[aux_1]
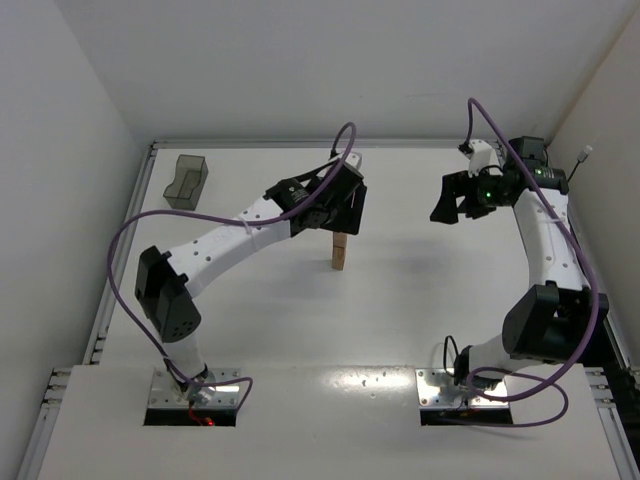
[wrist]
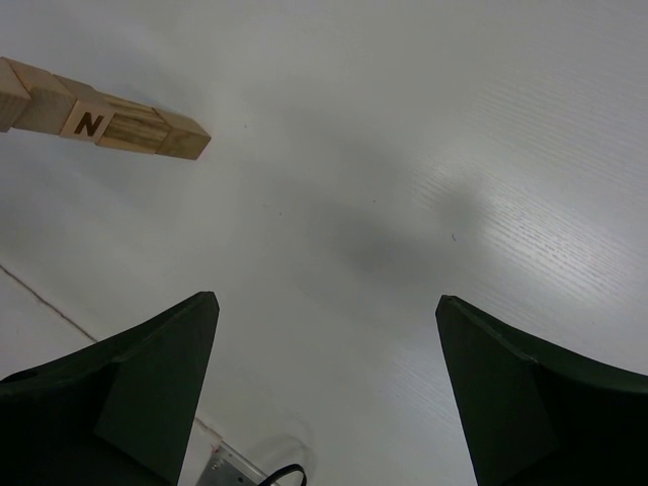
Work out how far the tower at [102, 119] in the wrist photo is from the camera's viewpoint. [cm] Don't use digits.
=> twenty-eight centimetres
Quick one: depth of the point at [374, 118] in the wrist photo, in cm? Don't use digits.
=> thirty-four centimetres
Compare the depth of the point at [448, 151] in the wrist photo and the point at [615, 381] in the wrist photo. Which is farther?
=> the point at [448, 151] in the wrist photo
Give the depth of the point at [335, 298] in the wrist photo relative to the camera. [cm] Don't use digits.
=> thirty-seven centimetres
